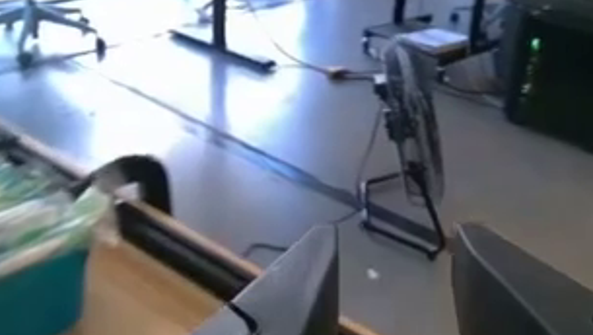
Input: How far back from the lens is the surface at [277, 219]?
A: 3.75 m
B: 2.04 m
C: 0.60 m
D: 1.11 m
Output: B: 2.04 m
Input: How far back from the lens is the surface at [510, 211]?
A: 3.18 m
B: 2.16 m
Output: B: 2.16 m
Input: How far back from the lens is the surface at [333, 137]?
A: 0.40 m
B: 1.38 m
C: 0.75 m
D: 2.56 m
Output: D: 2.56 m
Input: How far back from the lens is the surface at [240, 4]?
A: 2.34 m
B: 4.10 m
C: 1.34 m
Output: B: 4.10 m
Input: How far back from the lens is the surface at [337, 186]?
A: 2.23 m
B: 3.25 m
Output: A: 2.23 m
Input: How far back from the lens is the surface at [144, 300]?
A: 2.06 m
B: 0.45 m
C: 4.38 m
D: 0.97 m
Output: B: 0.45 m
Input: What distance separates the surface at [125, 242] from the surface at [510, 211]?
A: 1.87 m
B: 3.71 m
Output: A: 1.87 m
